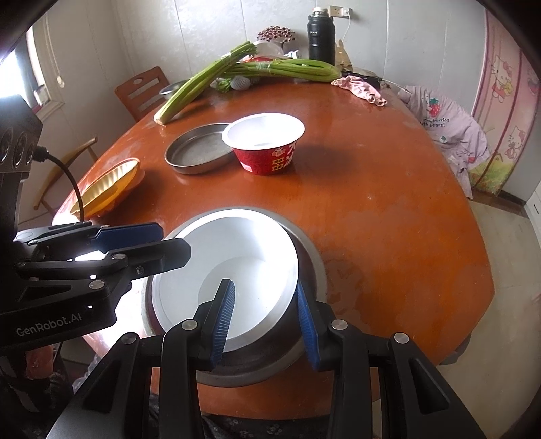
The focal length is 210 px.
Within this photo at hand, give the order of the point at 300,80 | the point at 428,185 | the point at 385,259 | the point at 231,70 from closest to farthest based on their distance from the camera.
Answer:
the point at 385,259, the point at 428,185, the point at 231,70, the point at 300,80

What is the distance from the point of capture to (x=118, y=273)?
0.255ft

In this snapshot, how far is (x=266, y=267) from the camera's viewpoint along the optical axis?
16.0 centimetres

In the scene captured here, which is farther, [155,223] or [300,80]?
[300,80]

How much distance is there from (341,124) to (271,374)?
411 millimetres

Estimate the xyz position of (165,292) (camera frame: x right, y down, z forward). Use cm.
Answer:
(-7.3, 4.4, 13.3)

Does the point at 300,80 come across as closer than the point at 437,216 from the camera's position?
No

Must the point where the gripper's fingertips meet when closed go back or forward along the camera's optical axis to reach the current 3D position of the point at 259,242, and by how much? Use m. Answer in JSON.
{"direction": "forward", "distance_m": 0.029}

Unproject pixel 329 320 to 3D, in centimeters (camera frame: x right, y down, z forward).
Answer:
(2.8, 3.9, 8.3)

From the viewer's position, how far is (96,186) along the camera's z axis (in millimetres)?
298

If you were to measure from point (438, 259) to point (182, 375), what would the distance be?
0.255 meters

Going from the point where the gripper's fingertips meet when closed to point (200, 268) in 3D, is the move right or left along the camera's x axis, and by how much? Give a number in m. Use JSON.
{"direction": "left", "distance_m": 0.057}

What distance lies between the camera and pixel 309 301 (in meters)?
0.096

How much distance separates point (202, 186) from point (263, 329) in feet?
0.749

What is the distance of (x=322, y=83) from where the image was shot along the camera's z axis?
533 millimetres

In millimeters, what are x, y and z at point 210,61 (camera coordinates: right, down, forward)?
(-345, -1034, 924)

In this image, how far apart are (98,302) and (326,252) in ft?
0.620

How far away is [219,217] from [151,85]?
4.744 ft

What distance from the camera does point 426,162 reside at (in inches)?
10.80

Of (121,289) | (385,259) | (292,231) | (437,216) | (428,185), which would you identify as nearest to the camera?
(121,289)

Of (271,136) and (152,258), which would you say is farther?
(271,136)

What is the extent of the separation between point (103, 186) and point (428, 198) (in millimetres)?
549

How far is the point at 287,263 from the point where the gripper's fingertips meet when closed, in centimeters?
2.3

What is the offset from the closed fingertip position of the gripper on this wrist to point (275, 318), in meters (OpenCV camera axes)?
(0.003, 0.008, -0.030)

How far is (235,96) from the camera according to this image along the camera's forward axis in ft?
1.661

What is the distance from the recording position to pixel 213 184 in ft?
0.903

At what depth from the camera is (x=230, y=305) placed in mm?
108
